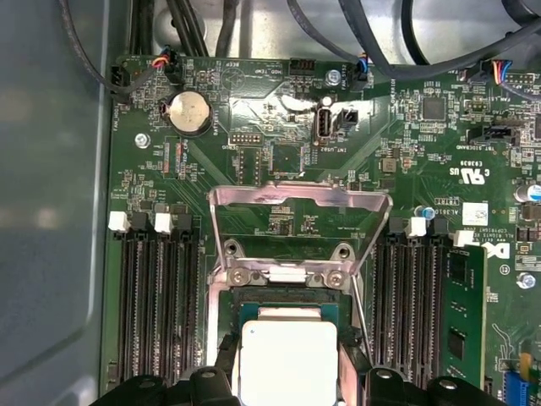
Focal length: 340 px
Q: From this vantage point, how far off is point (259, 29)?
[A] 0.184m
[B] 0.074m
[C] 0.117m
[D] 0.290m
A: A
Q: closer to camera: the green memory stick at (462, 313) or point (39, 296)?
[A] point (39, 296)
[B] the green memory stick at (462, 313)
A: A
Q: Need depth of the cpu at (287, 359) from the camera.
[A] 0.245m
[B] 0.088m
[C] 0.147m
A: C
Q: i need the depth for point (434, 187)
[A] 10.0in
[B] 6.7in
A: B
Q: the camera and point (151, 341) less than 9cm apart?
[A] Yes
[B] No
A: B
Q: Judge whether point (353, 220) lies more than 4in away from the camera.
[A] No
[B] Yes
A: B
